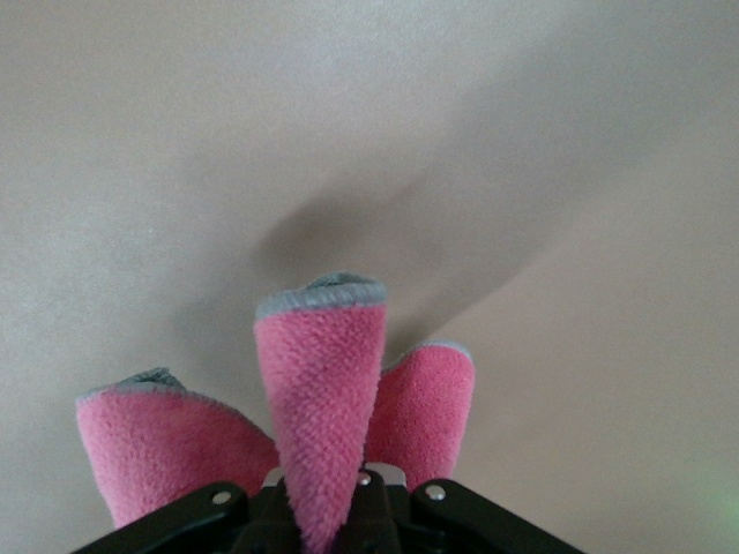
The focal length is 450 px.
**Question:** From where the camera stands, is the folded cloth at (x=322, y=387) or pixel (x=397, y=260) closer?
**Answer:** folded cloth at (x=322, y=387)

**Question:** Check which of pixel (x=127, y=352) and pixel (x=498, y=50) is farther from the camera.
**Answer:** pixel (x=127, y=352)

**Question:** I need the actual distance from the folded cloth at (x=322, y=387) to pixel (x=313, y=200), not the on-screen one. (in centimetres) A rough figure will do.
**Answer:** 16

